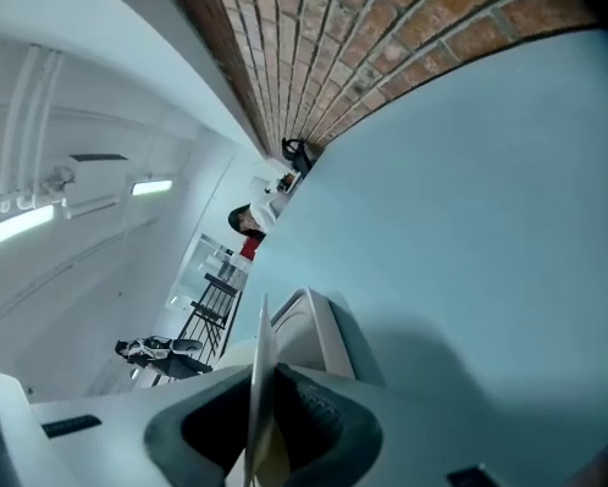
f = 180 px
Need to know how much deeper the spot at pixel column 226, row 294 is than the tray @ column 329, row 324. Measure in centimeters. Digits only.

451

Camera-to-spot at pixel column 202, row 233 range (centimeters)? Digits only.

432

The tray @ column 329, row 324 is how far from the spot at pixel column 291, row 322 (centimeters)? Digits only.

6

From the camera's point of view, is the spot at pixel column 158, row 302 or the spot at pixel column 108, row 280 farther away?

spot at pixel column 158, row 302

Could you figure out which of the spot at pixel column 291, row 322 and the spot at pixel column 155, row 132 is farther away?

spot at pixel column 155, row 132

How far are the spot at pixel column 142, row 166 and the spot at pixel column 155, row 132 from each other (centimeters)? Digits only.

61

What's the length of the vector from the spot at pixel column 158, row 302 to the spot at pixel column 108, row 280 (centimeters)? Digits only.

187

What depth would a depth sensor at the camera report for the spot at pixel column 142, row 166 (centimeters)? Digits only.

232

